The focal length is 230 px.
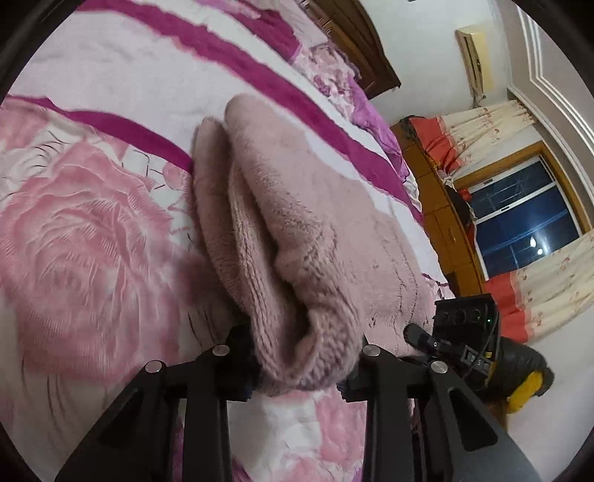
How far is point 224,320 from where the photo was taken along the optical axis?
114 mm

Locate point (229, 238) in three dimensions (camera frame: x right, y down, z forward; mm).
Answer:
(-36, -6, 118)

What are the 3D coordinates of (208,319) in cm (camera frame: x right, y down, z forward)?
(-4.5, 3.6, 10.6)

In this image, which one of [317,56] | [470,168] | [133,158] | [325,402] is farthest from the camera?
[470,168]

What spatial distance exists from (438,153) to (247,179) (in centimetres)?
251.1

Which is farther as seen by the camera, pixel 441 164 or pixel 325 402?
pixel 441 164

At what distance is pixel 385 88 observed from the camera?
1.656 m

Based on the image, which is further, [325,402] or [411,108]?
[411,108]

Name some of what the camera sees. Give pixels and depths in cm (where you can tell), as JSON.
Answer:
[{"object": "floral bedspread", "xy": [82, 241]}, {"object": "dusty-pink knitted garment", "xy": [297, 230], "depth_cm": 9.3}, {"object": "dark wooden headboard", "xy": [356, 41]}, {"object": "bed", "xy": [111, 67]}]

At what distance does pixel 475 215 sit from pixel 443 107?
127.0cm

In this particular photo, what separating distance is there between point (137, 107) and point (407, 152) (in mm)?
2368

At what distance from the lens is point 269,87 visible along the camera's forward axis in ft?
0.993

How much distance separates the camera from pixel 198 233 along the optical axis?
121 mm

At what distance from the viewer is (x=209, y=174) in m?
0.133

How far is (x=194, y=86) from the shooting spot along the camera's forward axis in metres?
0.157

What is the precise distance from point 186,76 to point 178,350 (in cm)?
22.6

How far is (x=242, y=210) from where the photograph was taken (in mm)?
105

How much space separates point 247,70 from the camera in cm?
27.4
